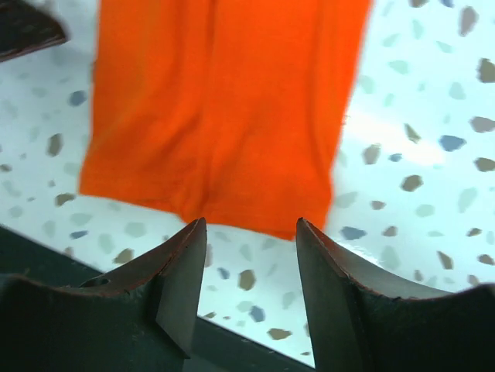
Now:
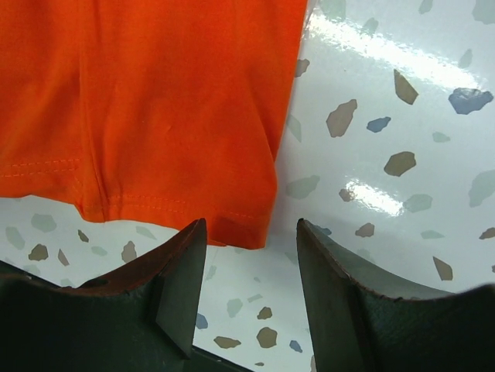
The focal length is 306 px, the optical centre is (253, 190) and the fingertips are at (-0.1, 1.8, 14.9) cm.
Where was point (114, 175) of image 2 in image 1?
[212, 188]
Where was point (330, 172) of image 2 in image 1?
[365, 188]
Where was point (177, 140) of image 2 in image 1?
[261, 164]
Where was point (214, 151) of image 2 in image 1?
[286, 172]
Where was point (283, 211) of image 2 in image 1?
[333, 216]
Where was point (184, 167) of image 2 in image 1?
[265, 183]
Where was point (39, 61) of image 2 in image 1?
[167, 108]
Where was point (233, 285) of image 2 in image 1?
[289, 279]
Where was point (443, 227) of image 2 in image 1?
[443, 228]
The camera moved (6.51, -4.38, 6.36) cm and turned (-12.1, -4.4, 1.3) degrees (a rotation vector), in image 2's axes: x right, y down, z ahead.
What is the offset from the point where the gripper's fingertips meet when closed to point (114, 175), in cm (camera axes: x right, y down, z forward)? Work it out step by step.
In image 1: (212, 188)
Lens distortion: small
Corrected for the turn = (212, 188) rotated by (12.1, 4.4, -1.3) degrees = (234, 123)
Disparity in x = 234 - 114 = 120 px
Pixels from centre = 234 - 253 = -19 px
Depth = (focal length * move right - pixels from centre * move ahead) / disparity = (306 * 6.51 - (-19) * 6.36) / 120 = (1992.06 - (-120.84)) / 120 = 2112.9 / 120 = 17.6 cm
Right of the camera = (x - centre x) * depth / focal length = (114 - 253) * 17.6 / 306 = -8.0 cm
Down from the camera = (y - centre y) * depth / focal length = (175 - 190) * 17.6 / 306 = -0.9 cm
From the fingertips = (right, down, depth) - fingertips = (-8.0, -0.9, 17.6) - (-0.1, 1.8, 14.9) = (-7.9, -2.7, 2.7) cm
Would closing now pinch that exact spot? no
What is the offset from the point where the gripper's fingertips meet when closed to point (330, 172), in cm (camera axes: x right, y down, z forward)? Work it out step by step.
In image 1: (365, 188)
Lens distortion: small
Corrected for the turn = (365, 188) rotated by (12.1, 4.4, -1.3) degrees = (395, 118)
Disparity in x = 395 - 330 = 65 px
Pixels from centre = 395 - 253 = 142 px
Depth = (focal length * move right - pixels from centre * move ahead) / disparity = (306 * 6.51 - 142 * 6.36) / 65 = (1992.06 - 903.12) / 65 = 1088.94 / 65 = 16.8 cm
Right of the camera = (x - centre x) * depth / focal length = (330 - 253) * 16.8 / 306 = 4.2 cm
Down from the camera = (y - centre y) * depth / focal length = (172 - 190) * 16.8 / 306 = -1.0 cm
From the fingertips = (right, down, depth) - fingertips = (4.2, -1.0, 16.8) - (-0.1, 1.8, 14.9) = (4.3, -2.8, 1.9) cm
Would closing now pinch that exact spot? no
